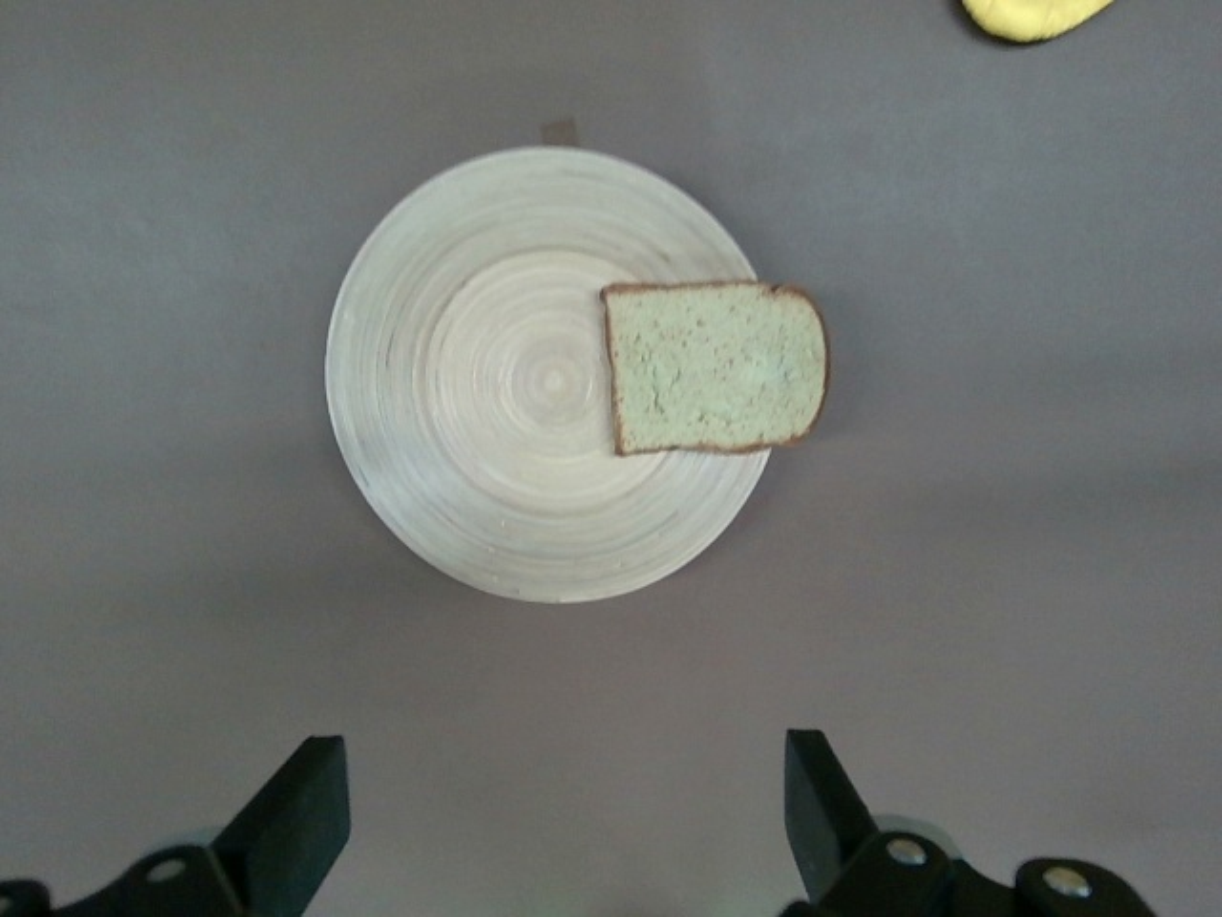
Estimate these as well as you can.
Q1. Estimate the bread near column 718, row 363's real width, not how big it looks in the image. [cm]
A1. 14

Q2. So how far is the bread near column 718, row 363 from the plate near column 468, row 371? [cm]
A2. 17

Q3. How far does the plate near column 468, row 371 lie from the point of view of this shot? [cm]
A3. 52

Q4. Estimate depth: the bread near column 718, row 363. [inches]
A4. 19

